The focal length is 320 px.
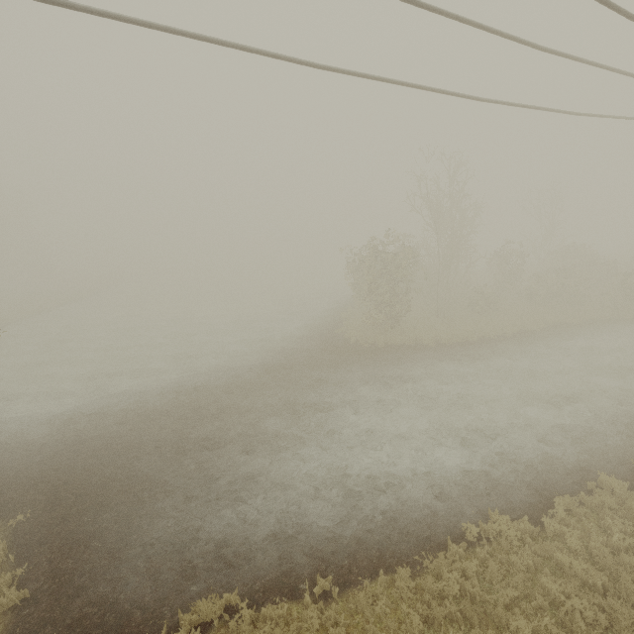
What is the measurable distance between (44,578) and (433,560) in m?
10.3

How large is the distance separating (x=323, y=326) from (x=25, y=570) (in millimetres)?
19867

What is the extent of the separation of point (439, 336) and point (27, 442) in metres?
22.7

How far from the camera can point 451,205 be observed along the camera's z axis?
23953 mm

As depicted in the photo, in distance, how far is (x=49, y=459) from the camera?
12992mm

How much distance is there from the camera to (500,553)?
8.14 m

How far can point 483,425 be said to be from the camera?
13109 mm

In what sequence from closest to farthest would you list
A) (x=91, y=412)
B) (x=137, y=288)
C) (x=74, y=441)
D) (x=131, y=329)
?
(x=74, y=441) → (x=91, y=412) → (x=131, y=329) → (x=137, y=288)

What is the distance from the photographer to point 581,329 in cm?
2106

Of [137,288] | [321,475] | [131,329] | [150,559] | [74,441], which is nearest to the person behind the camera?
[150,559]

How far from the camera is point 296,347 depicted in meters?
22.0

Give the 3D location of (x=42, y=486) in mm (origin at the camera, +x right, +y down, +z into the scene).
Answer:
(-10034, 6201, 11570)

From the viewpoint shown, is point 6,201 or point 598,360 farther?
point 6,201

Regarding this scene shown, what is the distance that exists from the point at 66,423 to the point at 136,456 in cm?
556

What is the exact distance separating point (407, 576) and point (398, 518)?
1.89 metres

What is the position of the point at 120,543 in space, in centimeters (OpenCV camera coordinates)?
(-575, 662, 927)

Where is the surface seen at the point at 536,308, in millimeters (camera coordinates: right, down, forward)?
(16656, -639, 24062)

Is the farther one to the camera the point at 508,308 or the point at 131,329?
the point at 131,329

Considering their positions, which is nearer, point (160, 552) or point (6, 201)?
point (160, 552)

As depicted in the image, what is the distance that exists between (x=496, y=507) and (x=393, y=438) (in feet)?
14.1

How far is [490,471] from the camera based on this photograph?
1077cm

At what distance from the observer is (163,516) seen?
10.0 metres

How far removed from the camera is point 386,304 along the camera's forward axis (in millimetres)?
21656
